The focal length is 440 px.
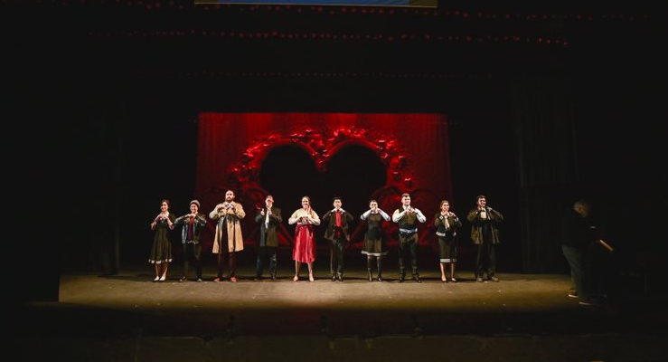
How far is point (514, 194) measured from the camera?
29.5 feet

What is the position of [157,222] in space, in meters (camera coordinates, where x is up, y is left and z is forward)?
(-0.64, 2.75, 6.91)

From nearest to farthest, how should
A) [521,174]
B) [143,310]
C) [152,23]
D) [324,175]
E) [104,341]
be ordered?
1. [104,341]
2. [143,310]
3. [152,23]
4. [521,174]
5. [324,175]

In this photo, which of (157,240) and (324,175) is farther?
(324,175)

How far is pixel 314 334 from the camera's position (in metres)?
3.73

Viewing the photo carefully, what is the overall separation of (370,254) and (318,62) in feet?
10.8

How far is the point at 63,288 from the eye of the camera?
6.21 meters

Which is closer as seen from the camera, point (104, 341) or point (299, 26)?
point (104, 341)

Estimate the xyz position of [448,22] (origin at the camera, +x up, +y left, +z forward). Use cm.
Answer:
(226, -164, 632)

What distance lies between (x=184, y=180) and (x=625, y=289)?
8002 millimetres

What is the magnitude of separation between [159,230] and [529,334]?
5431mm

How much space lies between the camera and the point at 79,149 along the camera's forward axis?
24.1ft

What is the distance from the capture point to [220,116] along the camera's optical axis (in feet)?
31.0

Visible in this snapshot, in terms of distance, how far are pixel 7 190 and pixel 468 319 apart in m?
5.18

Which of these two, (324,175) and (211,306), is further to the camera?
(324,175)

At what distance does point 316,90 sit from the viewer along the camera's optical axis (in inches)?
337

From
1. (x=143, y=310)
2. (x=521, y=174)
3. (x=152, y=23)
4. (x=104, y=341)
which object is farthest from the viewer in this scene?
(x=521, y=174)

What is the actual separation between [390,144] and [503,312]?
5389 millimetres

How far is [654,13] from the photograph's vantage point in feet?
19.1

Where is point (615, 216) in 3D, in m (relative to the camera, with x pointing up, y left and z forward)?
(-0.56, -4.43, 6.98)

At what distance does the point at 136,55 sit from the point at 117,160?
1831 millimetres

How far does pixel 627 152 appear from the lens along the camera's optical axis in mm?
6879

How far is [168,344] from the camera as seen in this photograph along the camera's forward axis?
11.2 feet
